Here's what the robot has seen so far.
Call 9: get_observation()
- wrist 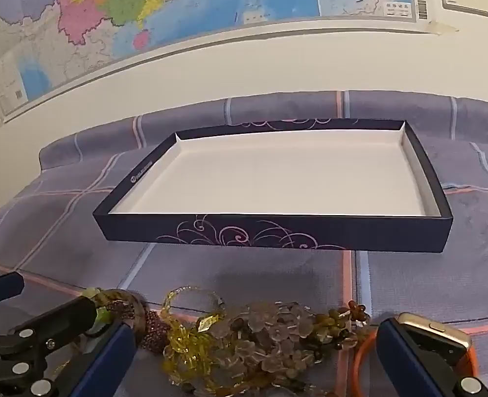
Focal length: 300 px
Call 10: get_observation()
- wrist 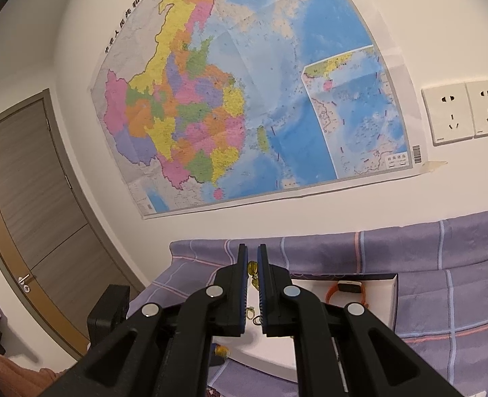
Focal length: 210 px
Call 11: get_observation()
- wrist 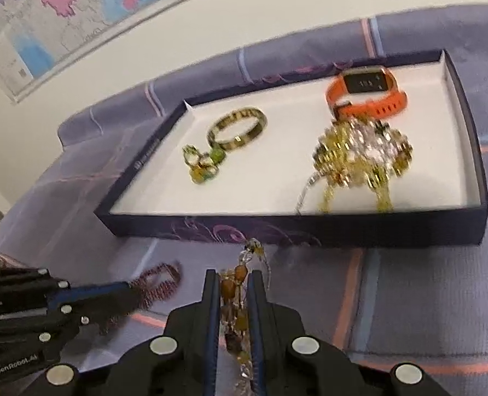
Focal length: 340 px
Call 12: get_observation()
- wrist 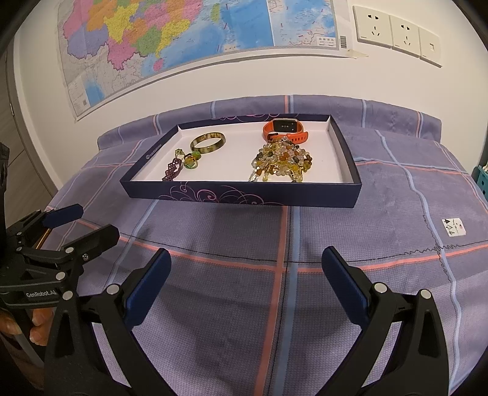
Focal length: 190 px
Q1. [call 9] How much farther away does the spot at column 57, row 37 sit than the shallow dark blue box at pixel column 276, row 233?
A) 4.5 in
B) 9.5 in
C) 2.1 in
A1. B) 9.5 in

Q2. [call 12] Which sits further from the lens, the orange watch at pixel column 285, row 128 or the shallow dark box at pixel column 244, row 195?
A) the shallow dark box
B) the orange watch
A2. B) the orange watch

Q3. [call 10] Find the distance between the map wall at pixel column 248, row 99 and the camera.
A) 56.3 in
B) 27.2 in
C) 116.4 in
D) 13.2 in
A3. D) 13.2 in

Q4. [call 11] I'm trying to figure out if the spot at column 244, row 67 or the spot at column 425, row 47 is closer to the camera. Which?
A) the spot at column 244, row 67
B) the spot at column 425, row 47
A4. B) the spot at column 425, row 47

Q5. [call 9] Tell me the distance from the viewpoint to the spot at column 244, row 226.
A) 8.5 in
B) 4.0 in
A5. A) 8.5 in

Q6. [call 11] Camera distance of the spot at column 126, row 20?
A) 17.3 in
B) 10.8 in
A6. A) 17.3 in

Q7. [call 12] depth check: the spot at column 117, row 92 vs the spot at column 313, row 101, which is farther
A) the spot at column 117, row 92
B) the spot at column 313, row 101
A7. A) the spot at column 117, row 92

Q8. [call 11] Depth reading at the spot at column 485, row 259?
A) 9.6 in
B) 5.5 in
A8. B) 5.5 in

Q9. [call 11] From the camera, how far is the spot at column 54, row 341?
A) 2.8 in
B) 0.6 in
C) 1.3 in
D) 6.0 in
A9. D) 6.0 in

